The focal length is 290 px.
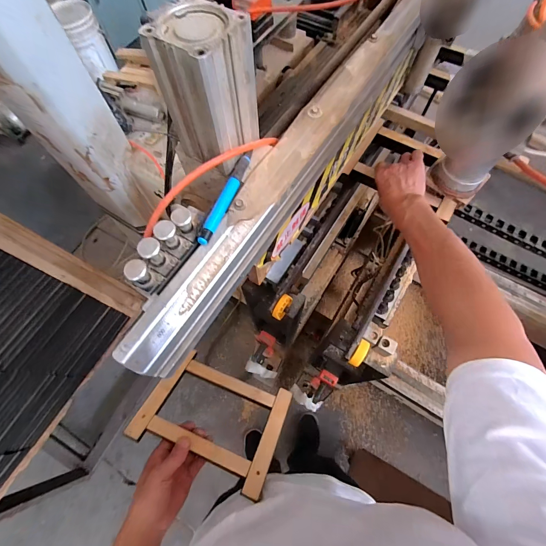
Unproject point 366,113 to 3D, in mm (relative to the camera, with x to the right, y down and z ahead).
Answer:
(151, -258, 474)

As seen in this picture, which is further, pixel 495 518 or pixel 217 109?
pixel 217 109

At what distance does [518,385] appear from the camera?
0.762 ft

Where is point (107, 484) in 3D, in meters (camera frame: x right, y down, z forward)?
(-0.729, 0.931, 1.289)

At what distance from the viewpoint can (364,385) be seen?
1393 millimetres

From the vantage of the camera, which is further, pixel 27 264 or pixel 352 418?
pixel 352 418

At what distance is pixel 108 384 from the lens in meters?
1.470

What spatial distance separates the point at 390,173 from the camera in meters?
0.503

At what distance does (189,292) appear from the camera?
0.267 m

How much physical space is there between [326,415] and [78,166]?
1.323 m

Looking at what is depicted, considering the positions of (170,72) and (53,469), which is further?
(53,469)

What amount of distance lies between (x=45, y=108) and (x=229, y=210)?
1.869 feet

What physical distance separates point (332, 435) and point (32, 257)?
129.5 centimetres

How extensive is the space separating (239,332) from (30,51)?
48.49 inches

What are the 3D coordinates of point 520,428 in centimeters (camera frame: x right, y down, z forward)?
(17.7, 11.1, 21.0)

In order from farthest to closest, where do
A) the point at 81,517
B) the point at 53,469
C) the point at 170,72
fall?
the point at 81,517 > the point at 53,469 > the point at 170,72

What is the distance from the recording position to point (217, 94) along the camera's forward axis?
9.29 inches

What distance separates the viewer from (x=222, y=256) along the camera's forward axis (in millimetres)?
285

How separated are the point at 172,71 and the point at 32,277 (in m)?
0.452

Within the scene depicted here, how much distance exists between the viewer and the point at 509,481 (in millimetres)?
189

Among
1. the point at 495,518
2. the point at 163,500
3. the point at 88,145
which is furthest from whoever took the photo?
the point at 88,145

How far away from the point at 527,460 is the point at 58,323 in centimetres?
73.1

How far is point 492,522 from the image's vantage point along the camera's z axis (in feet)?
0.601
